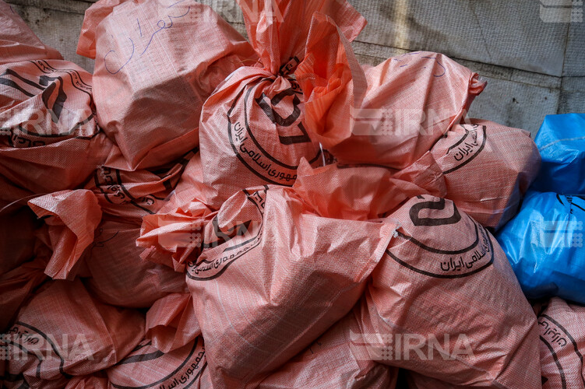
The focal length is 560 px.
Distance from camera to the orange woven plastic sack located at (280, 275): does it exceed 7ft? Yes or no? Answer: no
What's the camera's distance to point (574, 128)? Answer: 4.5ft
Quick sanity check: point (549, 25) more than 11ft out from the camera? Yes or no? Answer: no
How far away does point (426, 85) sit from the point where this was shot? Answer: 4.2ft
